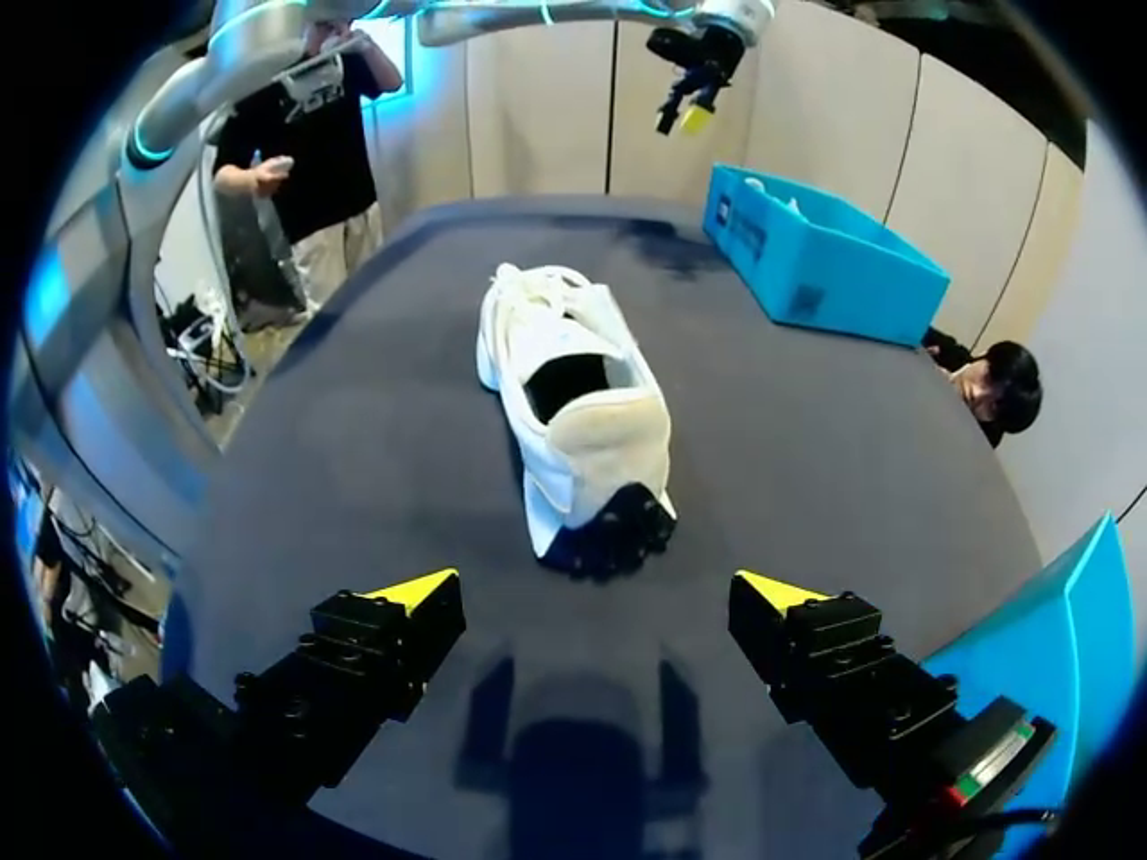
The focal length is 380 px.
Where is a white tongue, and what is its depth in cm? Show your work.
Position in the image: (563, 339)
Edges: (515, 357), (599, 336)
Size in pixels = √((599 − 515)² + (357 − 336)²) = 87 px
Physical size ≈ 5.2 cm
Distance from the camera = focal length × physical size / size in pixels = 380 × 5.2 / 87 = 22.7 cm
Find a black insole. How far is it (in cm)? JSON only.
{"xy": [567, 377], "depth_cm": 22.1}
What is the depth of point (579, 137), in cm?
128.7
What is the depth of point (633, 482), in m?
0.166
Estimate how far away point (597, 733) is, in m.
0.161
